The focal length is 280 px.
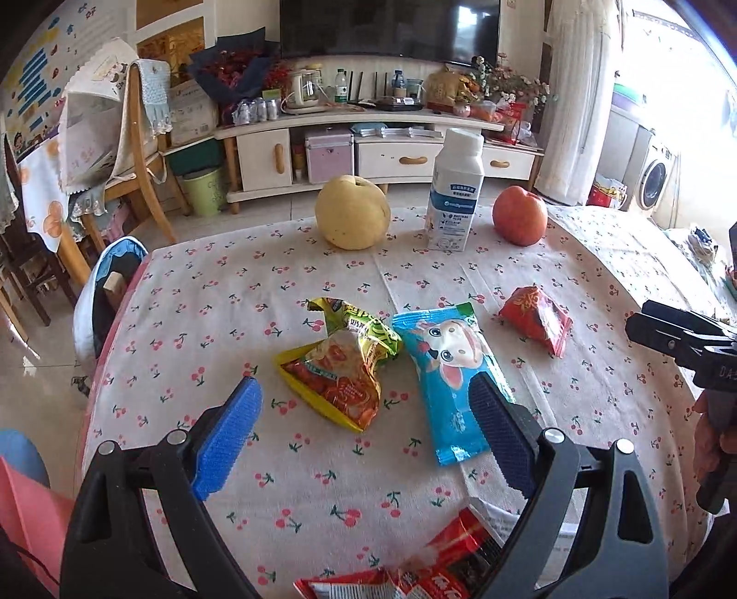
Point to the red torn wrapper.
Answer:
[442,560]

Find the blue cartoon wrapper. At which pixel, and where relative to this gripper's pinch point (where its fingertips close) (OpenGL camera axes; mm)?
(449, 369), offset (58, -11, -49)

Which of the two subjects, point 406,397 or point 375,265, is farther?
point 375,265

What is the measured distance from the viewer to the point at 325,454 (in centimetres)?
16.1

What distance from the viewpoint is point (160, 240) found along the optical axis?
116.3cm

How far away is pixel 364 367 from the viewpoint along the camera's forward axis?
169 mm

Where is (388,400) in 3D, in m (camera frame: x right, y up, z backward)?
(0.018, -0.070, -0.191)

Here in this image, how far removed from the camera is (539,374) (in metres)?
0.200

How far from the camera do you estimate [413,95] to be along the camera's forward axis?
1.225 m

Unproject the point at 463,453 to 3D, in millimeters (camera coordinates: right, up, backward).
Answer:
(63, -97, -154)

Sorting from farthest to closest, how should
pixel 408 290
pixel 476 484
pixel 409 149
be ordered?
pixel 409 149, pixel 408 290, pixel 476 484

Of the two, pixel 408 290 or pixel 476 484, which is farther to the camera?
pixel 408 290

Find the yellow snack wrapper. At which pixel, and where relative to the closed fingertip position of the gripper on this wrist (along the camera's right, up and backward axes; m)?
(341, 369), offset (-0.014, -0.008, -0.044)

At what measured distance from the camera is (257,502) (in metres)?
0.134

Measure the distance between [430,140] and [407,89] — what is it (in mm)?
376

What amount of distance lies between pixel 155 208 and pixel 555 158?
2.158 metres

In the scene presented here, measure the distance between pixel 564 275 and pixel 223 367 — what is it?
385 millimetres

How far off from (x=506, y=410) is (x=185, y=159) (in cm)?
153.6

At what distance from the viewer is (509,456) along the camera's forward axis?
0.070 meters

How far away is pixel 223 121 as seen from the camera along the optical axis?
1.015 metres
